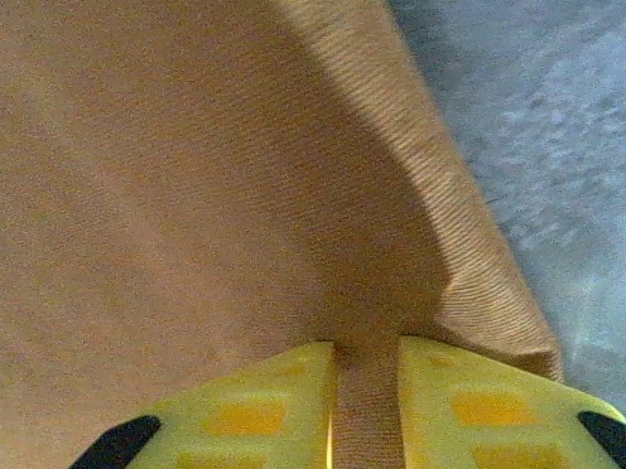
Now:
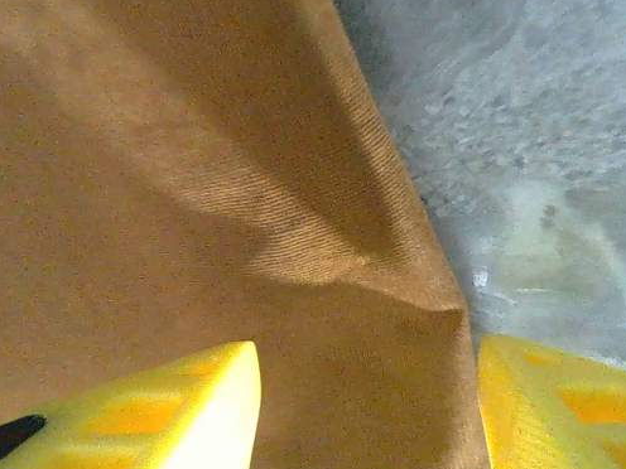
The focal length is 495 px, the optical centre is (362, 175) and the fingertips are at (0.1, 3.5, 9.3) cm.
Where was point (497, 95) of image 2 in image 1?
[606, 94]
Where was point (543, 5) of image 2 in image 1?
out of view
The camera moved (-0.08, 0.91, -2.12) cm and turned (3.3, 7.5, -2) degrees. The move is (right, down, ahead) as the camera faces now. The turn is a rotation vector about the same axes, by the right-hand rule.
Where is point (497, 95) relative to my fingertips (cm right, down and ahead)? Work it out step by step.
In image 1: (606, 94)
Lens distortion: small
Corrected for the turn = (606, 94) rotated by (-3.3, -7.5, 2) degrees = (531, 133)
Parallax in y = 133 - 95 = 38 px
Pixels from centre = 133 - 175 = -42 px
Depth = (focal length * move down - pixels from centre * move ahead) / parallax = (495 * 0.91 - (-42) * (-2.12)) / 38 = (450.45 - 89.04) / 38 = 361.41 / 38 = 9.5 cm
Right of the camera = (x - centre x) * depth / focal length = (497 - 362) * 9.5 / 495 = 2.6 cm
Down from the camera = (y - centre y) * depth / focal length = (95 - 175) * 9.5 / 495 = -1.5 cm
From the fingertips = (right, down, depth) - fingertips = (2.6, -1.5, 9.5) - (0.1, 3.5, 9.3) = (2.5, -5.0, 0.2) cm
If I closed now, would that point be between the fingertips? no
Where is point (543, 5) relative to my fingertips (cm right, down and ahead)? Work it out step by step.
In image 1: out of view, so can't triangulate
Depth by eye: about 8.5 cm
Right of the camera = (x - centre x) * depth / focal length = (543 - 362) * 8.5 / 495 = 3.1 cm
Down from the camera = (y - centre y) * depth / focal length = (5 - 175) * 8.5 / 495 = -2.9 cm
From the fingertips = (right, down, depth) - fingertips = (3.1, -2.9, 8.5) - (0.1, 3.5, 9.3) = (3.0, -6.4, -0.8) cm
If I closed now, would that point be between the fingertips? no
